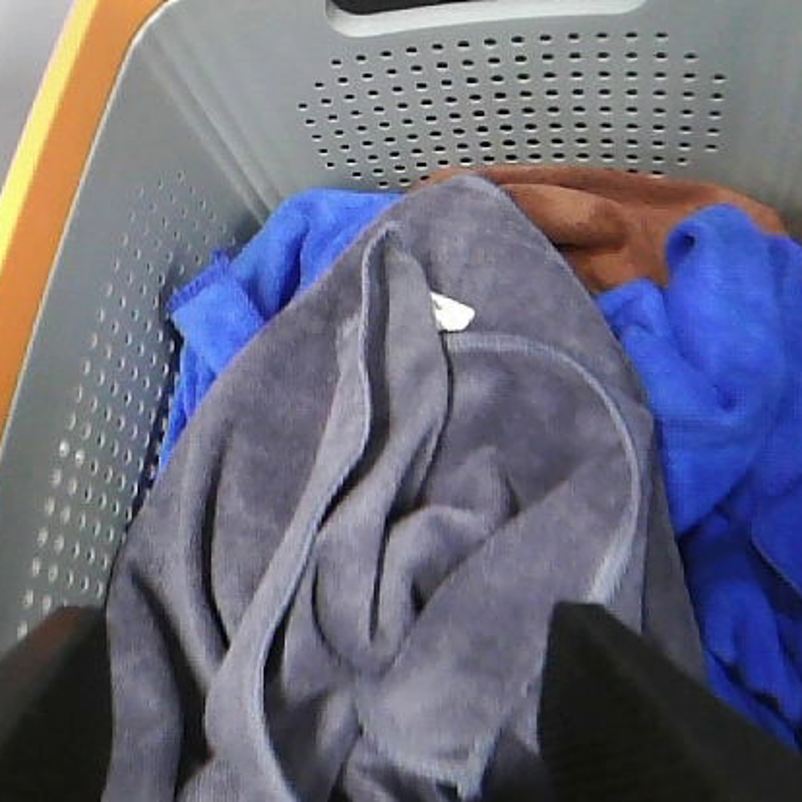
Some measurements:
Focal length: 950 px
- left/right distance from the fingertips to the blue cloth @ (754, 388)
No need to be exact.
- 14 cm to the right
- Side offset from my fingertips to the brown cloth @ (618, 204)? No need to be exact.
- 13 cm to the right
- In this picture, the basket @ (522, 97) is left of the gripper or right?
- Right
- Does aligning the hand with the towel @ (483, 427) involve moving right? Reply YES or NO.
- YES
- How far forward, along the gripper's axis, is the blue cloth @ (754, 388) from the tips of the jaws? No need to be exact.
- Approx. 20 cm
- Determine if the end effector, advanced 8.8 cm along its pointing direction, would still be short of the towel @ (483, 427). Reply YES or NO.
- YES
